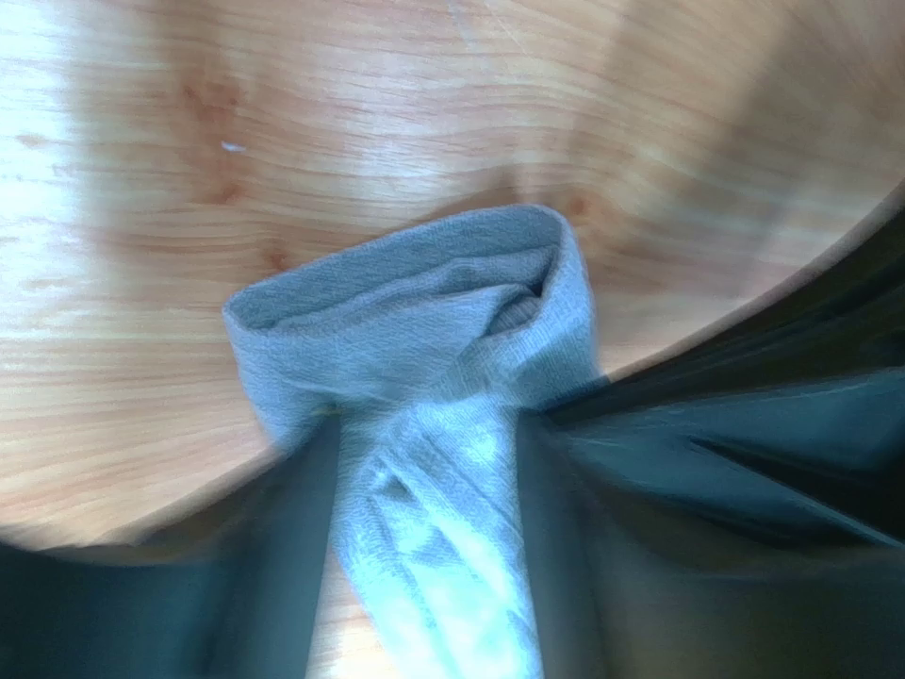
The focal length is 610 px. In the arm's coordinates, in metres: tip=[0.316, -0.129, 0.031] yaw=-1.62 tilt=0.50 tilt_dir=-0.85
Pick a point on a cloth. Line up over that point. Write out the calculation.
Cloth: pixel (424, 333)
Where the gripper would land: (427, 423)
Gap right in the picture ≈ 0.000 m
Gap up in the picture ≈ 0.026 m
Picture right, in the arm's axes = (cos(yaw), sin(yaw)) = (cos(-1.62), sin(-1.62)) = (-0.049, -0.999)
Picture up, in the arm's axes = (-sin(yaw), cos(yaw)) = (0.999, -0.049)
Move = gap right · picture right + gap up · picture up = 0.000 · (-0.049, -0.999) + 0.026 · (0.999, -0.049) = (0.026, -0.001) m
Goal = tip + move = (0.316, -0.129) + (0.026, -0.001) = (0.342, -0.130) m
Distance to move = √(0.026² + (-0.001)²) = 0.026 m
Lined up already (within 0.02 m)? 0.026 ≥ 0.02, so no
